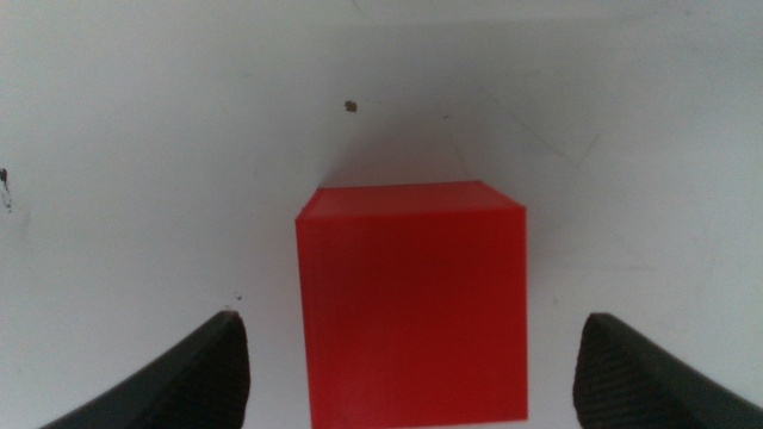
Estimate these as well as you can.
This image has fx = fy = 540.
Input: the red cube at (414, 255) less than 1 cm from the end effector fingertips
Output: Nope
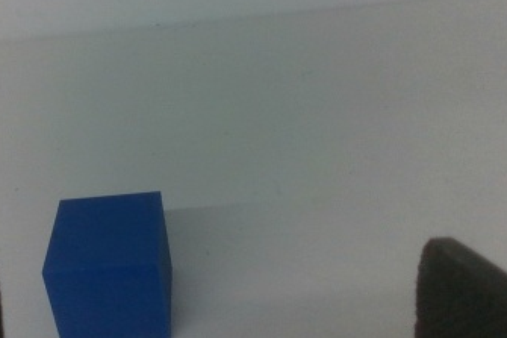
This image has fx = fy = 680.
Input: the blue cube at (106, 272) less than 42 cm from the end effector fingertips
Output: Yep
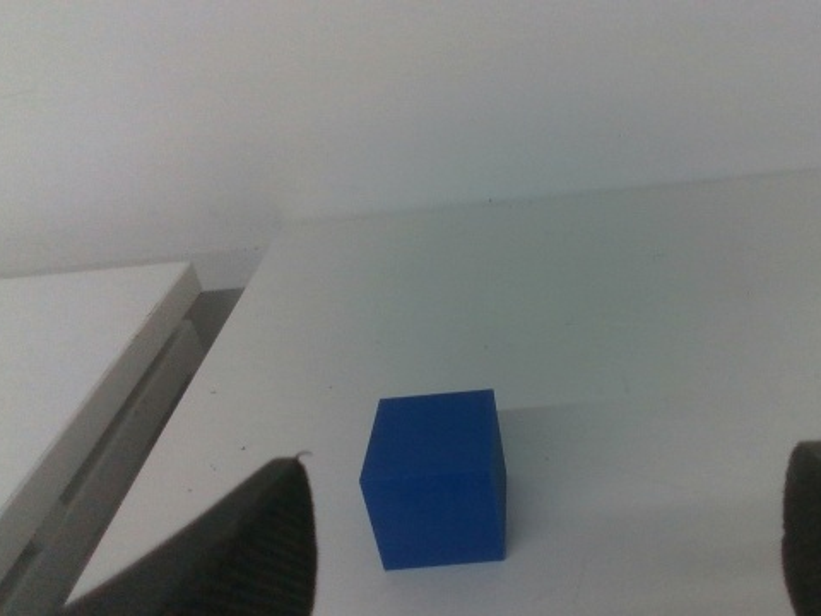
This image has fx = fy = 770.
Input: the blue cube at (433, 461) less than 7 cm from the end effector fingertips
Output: Nope
